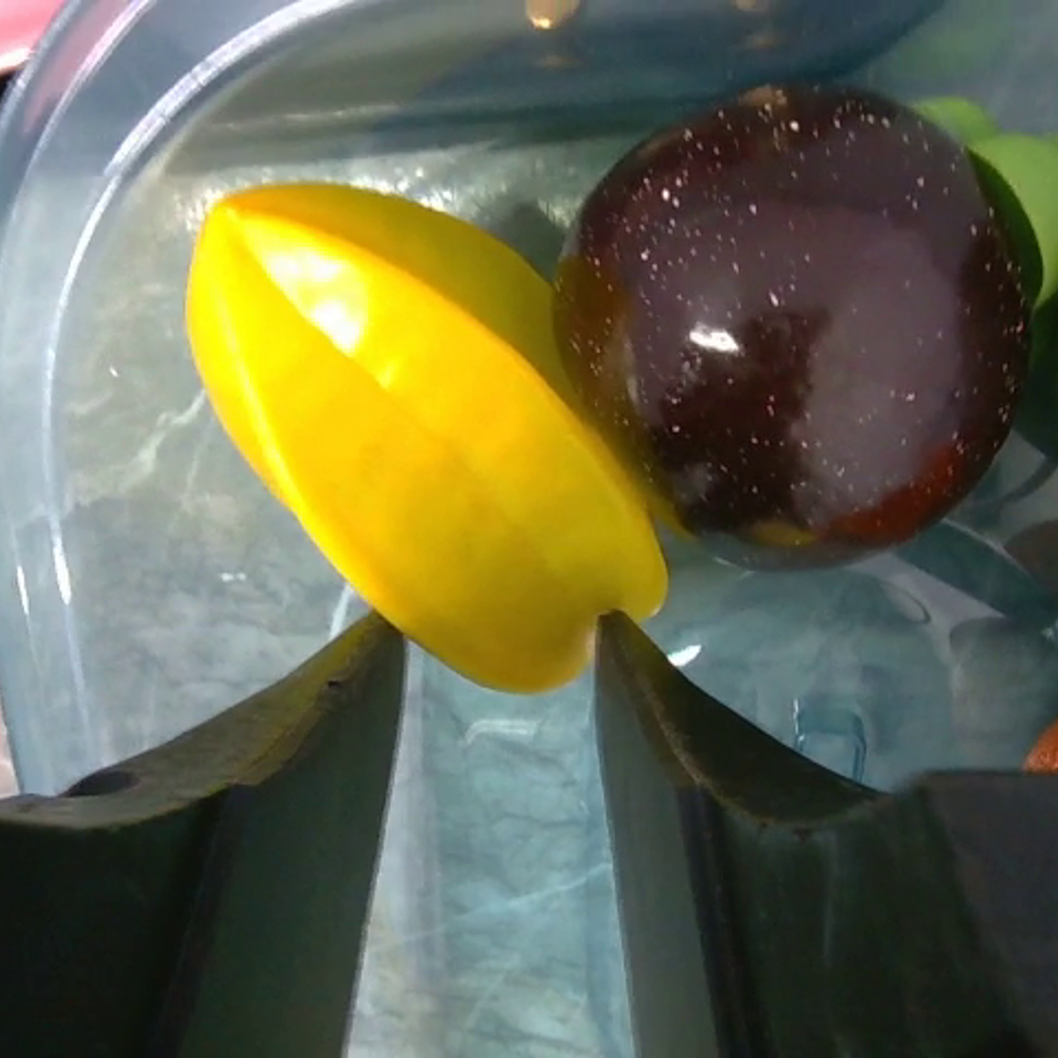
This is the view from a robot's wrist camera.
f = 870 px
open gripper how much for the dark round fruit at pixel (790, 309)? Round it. Best guess: 0.05 meters.
